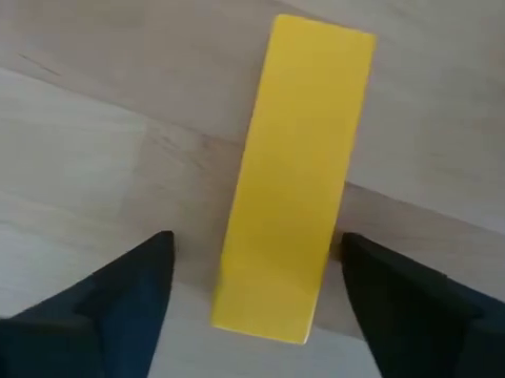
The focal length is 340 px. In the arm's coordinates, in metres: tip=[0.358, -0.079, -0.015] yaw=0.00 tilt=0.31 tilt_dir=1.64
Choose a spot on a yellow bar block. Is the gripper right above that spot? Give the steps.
Yellow bar block: pixel (297, 179)
Where the gripper would land: (260, 244)
Gap right in the image ~ 0.007 m
Gap up in the image ~ 0.021 m
Image right, in the arm's axes = (cos(yaw), sin(yaw)) = (cos(0.00), sin(0.00)) = (1.000, 0.000)
Image up, in the arm's axes = (-sin(yaw), cos(yaw)) = (0.000, 1.000)
Move = gap right * image right + gap up * image up = 0.007 * (1.000, 0.000) + 0.021 * (0.000, 1.000) = (0.007, 0.021) m
Goal = tip + move = (0.358, -0.079) + (0.007, 0.021) = (0.365, -0.058) m
Distance to move = sqrt(0.007**2 + 0.021**2) = 0.022 m
Lined up (within 0.02 m)? 0.022 >= 0.02, so no
